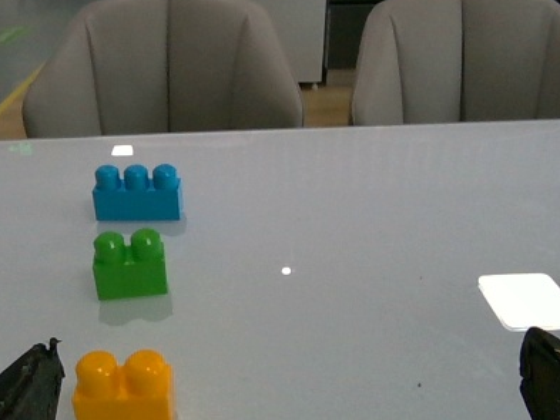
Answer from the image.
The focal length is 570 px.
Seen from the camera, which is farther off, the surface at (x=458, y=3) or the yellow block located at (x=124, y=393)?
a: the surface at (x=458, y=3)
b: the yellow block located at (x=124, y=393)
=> a
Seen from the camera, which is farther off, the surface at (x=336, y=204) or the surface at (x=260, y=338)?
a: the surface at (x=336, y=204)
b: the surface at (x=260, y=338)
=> a
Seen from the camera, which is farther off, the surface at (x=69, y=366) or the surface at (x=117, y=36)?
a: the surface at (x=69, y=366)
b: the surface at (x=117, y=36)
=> b
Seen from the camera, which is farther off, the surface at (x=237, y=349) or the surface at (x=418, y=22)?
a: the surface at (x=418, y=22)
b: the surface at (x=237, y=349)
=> a
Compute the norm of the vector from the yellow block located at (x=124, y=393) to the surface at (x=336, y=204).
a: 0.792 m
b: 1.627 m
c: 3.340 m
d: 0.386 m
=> d
